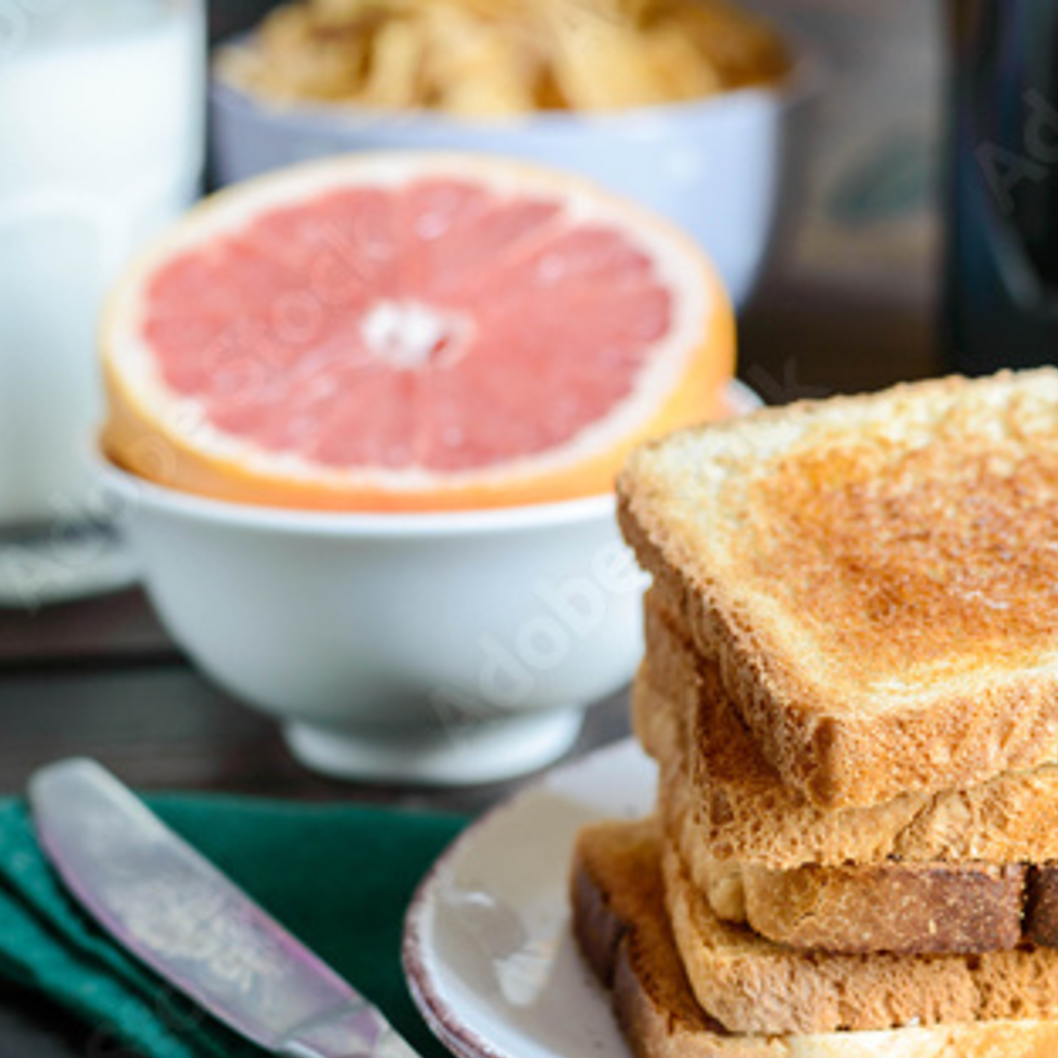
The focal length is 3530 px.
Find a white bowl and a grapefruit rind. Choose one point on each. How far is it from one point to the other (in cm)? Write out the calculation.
White bowl: pixel (397, 620), depth ~ 65.0 cm
Grapefruit rind: pixel (312, 485), depth ~ 64.5 cm
Gap in the image plane ~ 2.9 cm
Depth gap = 65.0 - 64.5 = 0.5 cm
Total distance = sqrt(gap in the image plane**2 + depth gap**2) = sqrt(2.9**2 + 0.5**2) = 2.9 cm
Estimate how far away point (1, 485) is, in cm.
77.2
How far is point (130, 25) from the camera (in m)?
0.765
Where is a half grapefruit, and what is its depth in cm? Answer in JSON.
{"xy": [407, 336], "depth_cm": 68.1}
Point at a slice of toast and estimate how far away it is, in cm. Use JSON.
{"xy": [1012, 576], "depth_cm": 55.1}
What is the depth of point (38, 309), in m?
0.765
